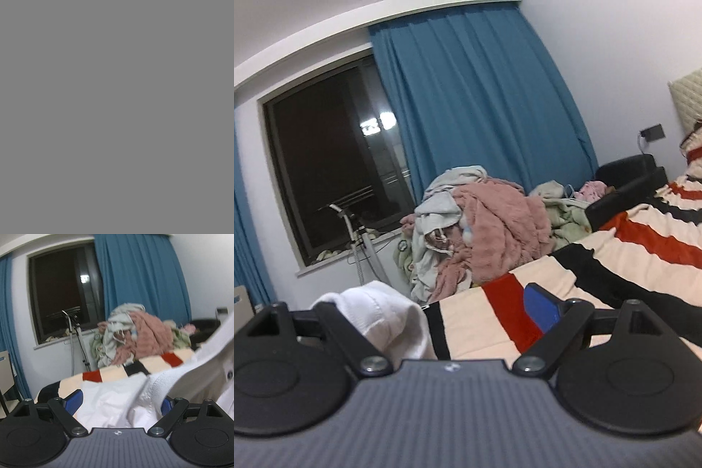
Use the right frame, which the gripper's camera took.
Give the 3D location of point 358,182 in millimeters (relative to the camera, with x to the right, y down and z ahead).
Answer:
(-793, -370, 1801)

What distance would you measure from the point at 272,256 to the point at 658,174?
8.638 ft

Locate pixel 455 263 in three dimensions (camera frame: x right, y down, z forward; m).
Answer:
(-0.064, 0.141, 1.304)

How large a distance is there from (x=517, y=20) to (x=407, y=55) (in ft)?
3.496

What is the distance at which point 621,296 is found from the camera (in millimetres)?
447

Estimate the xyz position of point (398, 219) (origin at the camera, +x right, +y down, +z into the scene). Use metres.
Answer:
(-0.483, -0.099, 1.832)

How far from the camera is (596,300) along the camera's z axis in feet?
1.561

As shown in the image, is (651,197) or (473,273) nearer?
(651,197)

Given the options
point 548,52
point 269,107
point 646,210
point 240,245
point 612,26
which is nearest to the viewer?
point 646,210

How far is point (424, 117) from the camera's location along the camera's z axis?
1.670 m

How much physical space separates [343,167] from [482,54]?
138.2cm

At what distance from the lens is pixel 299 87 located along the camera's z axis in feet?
5.268

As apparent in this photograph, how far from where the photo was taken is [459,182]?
141.4 centimetres

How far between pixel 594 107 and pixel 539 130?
1.618 ft

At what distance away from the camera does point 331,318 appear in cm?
7.5

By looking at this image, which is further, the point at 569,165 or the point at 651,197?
the point at 569,165

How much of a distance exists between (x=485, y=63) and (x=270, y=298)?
2.377 metres

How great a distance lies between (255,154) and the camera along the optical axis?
58.44 inches

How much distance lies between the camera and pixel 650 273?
461 mm

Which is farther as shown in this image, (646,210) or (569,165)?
(569,165)

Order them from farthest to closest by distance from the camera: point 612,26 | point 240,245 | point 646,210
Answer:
point 240,245 → point 612,26 → point 646,210

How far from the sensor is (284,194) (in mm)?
1631

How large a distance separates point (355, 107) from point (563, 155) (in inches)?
64.78
